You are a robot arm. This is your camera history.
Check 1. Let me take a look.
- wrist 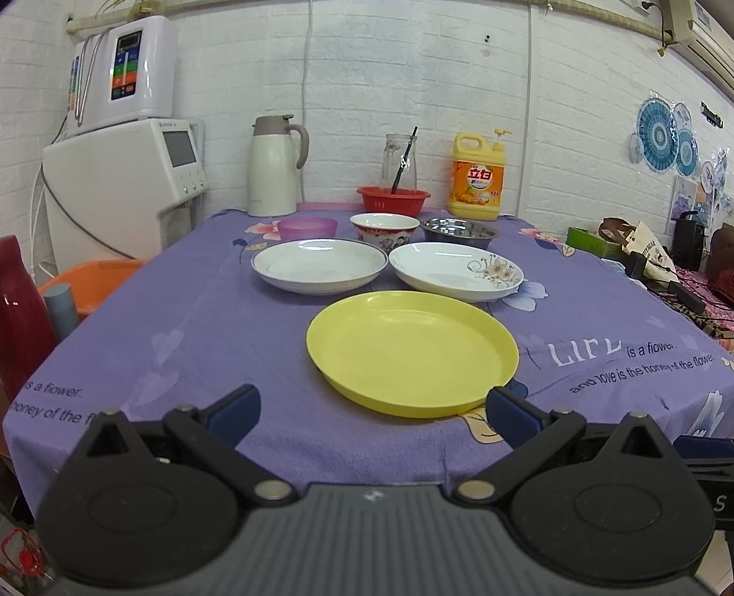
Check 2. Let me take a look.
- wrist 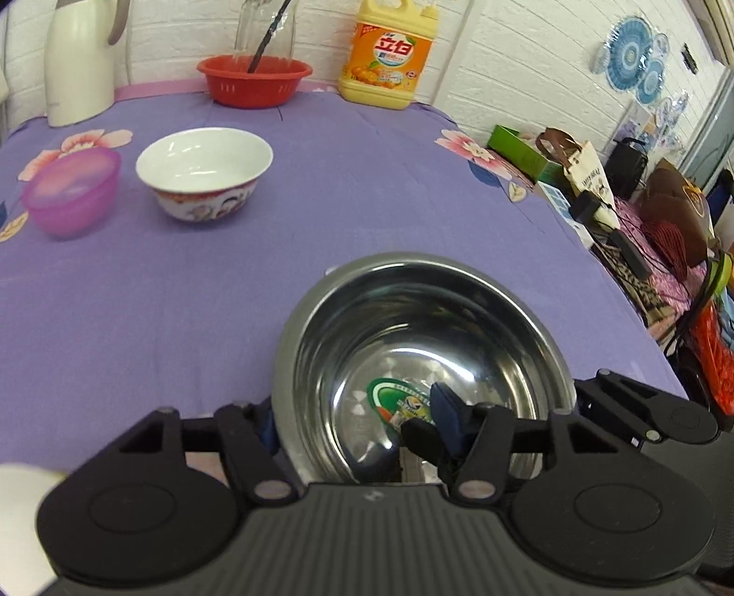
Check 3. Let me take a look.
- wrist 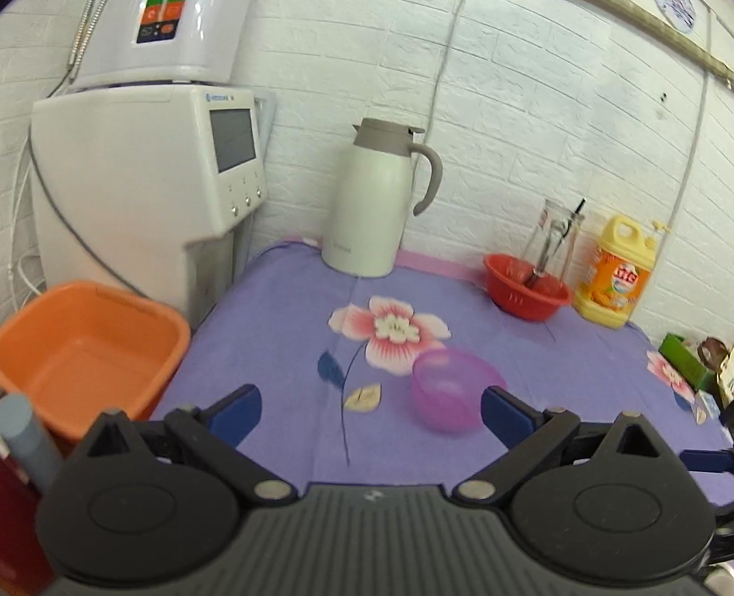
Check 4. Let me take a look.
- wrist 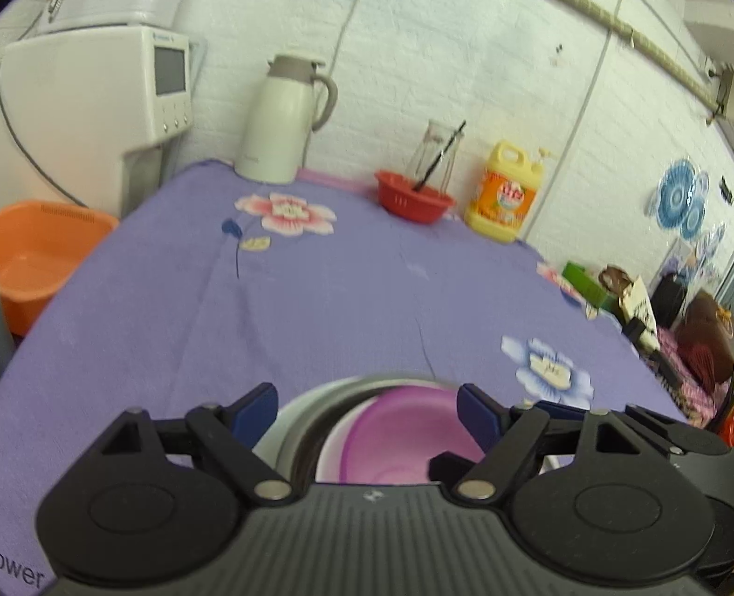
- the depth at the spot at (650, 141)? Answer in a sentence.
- The spot at (650, 141) sits about 787 millimetres away.
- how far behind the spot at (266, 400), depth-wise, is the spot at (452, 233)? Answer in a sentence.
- The spot at (452, 233) is 579 millimetres farther back.
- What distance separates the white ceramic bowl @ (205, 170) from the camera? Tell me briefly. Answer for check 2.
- Roughly 272 millimetres.
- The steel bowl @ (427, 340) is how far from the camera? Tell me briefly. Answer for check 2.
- 185 millimetres.
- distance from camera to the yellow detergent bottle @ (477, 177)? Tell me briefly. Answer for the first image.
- Estimated at 841 millimetres.
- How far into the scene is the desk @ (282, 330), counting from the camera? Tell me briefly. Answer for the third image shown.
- Estimated at 395 millimetres.
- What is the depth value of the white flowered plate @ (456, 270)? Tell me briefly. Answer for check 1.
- 486 millimetres.
